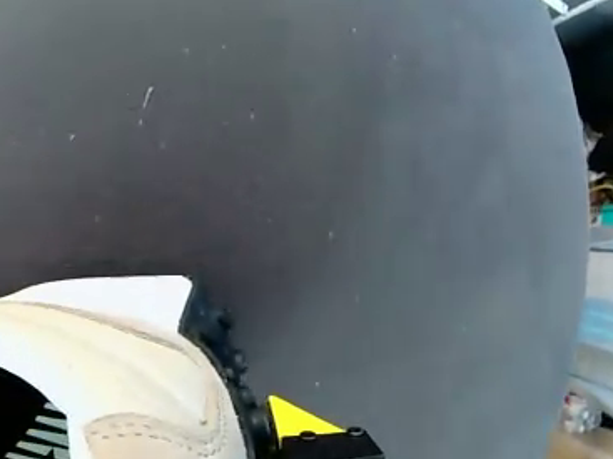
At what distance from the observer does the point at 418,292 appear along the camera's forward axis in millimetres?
182

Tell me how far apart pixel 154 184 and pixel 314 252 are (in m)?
0.08

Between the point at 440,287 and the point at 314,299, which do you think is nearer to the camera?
the point at 314,299

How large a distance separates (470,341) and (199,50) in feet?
0.72

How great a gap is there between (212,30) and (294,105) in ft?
0.19

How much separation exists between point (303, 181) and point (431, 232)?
0.253 feet

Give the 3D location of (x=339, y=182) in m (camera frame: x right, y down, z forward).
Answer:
(0.016, -0.023, 0.170)

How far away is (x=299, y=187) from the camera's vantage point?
16.4cm

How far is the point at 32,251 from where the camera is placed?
0.12 meters

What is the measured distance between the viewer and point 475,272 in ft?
0.64

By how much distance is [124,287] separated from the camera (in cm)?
11.0

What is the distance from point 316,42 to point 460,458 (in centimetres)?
27.8

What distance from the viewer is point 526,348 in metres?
0.21

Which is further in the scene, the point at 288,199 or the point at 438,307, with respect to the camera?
the point at 438,307

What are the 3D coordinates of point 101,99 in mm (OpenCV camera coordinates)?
(-92, -64, 137)

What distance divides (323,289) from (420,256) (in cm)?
5.8

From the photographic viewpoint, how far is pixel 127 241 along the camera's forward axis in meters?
0.14

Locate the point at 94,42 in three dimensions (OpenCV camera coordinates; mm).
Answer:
(-99, -98, 136)

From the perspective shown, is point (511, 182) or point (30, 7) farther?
point (511, 182)

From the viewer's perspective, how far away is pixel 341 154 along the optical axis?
0.17 metres

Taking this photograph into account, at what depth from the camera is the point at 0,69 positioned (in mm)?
119
